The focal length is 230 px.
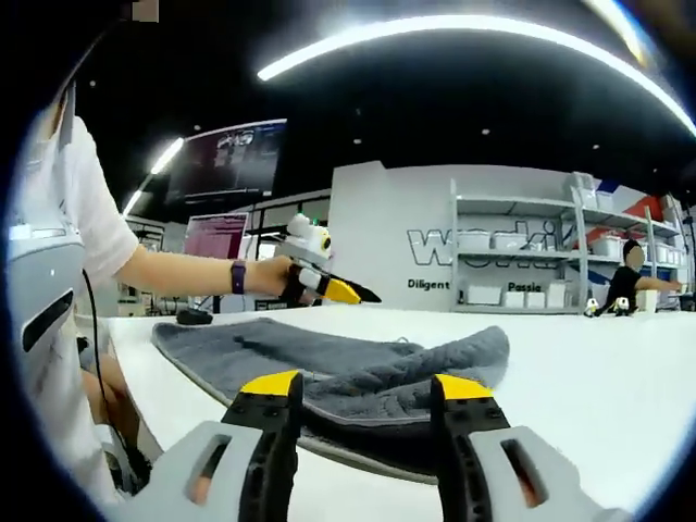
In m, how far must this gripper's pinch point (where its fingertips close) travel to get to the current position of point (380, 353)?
0.254

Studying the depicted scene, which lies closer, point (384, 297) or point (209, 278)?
point (209, 278)

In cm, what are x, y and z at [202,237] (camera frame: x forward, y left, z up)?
(79.3, 67.1, 14.1)

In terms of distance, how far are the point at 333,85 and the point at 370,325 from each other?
2.230 meters

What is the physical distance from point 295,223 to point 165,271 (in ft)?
0.843

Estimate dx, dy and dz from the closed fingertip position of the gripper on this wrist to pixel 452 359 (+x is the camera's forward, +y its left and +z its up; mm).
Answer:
(120, -97, -50)

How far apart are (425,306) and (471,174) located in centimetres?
185.4

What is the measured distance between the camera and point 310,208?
393.2cm

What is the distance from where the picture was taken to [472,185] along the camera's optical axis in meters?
2.637

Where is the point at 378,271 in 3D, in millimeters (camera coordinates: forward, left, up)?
(2925, -207, -2)

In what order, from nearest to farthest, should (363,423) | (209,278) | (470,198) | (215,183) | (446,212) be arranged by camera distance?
(363,423), (209,278), (215,183), (470,198), (446,212)

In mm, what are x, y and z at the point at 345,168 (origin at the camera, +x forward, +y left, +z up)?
(3094, 251, 1491)

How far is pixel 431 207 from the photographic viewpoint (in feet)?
9.164

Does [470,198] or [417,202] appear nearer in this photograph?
[470,198]

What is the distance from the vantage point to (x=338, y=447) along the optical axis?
13.0 centimetres

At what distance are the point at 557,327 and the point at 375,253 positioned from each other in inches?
97.36

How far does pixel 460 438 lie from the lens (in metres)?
0.063

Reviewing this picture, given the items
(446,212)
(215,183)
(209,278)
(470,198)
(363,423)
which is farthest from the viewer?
(446,212)

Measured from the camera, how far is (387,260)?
290.6cm

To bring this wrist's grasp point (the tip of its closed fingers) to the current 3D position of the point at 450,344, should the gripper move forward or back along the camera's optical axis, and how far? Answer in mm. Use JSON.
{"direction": "forward", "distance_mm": 140}

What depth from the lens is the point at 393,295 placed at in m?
2.865

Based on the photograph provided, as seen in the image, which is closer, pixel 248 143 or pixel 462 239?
pixel 248 143

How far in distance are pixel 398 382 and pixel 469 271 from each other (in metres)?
2.670

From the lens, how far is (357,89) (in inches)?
68.83

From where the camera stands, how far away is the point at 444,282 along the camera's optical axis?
8.800ft

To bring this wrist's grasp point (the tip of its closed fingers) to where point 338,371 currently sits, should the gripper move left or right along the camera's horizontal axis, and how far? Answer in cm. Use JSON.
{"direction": "left", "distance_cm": 4.3}

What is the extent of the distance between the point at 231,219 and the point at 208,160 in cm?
29.7
